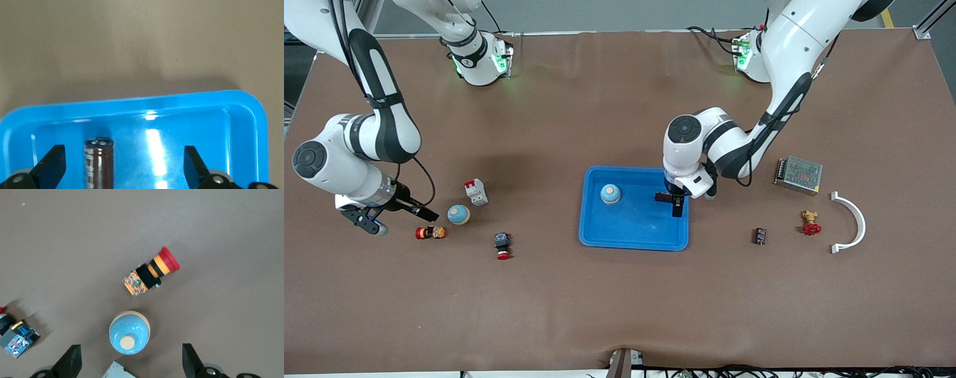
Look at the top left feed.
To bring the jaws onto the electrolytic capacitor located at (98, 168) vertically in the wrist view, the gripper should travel 2.4 cm down.
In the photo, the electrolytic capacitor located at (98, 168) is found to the left of the gripper.
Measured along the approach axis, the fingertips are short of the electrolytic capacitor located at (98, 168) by 2.4 cm.
